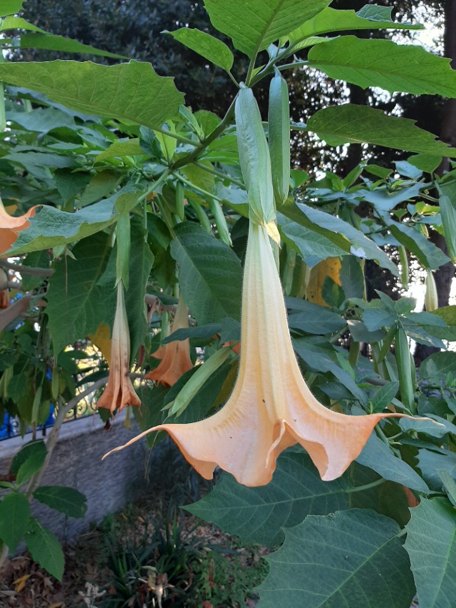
Does the flower tube near x=268, y=394 lie beyond 70 centimetres of the camera?
No
Does the green leaf near x=272, y=501 lie beyond 130 centimetres of the camera?
No
Does the leaf stem near x=205, y=140 lie beyond 90 centimetres of the camera?
No
Does the surface at x=57, y=294 lie beyond 50 centimetres of the camera?
Yes
Does the surface at x=208, y=307 lie beyond 40 centimetres of the camera?
Yes
Does the surface at x=210, y=289 lie beyond 28 centimetres of the camera?
Yes
Estimate, in the real 3D scene, the distance from the flower tube near x=268, y=394 to the green leaf near x=272, y=501. [centimetres] Number only.
18.1
